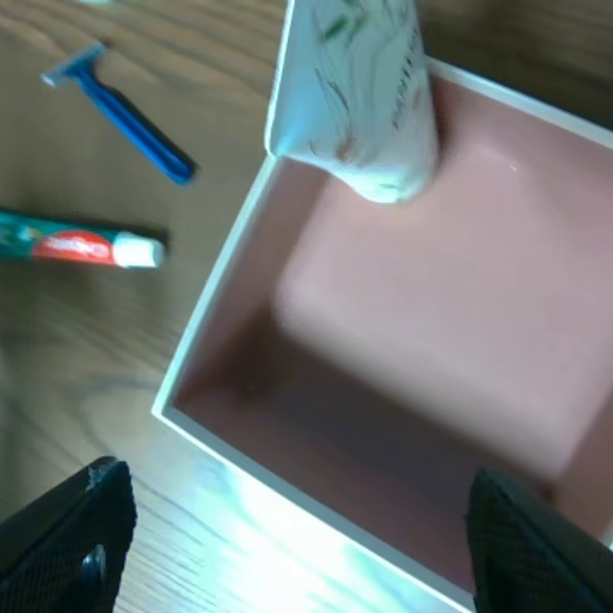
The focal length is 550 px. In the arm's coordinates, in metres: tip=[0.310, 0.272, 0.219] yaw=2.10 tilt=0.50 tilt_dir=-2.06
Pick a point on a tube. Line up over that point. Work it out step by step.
Tube: at (353, 85)
Where the gripper would land: (405, 362)
Gap right in the picture ≈ 0.001 m
Gap up in the picture ≈ 0.090 m
Picture right, in the arm's axes = (cos(yaw), sin(yaw)) = (cos(2.10), sin(2.10)) = (-0.505, 0.863)
Picture up, in the arm's axes = (-sin(yaw), cos(yaw)) = (-0.863, -0.505)
Move = gap right · picture right + gap up · picture up = 0.001 · (-0.505, 0.863) + 0.090 · (-0.863, -0.505) = (-0.078, -0.045) m
Goal = tip + move = (0.310, 0.272) + (-0.078, -0.045) = (0.232, 0.227) m
Length of the move = √((-0.078)² + (-0.045)²) = 0.090 m
Lined up already (within 0.02 m)? 0.090 ≥ 0.02, so no
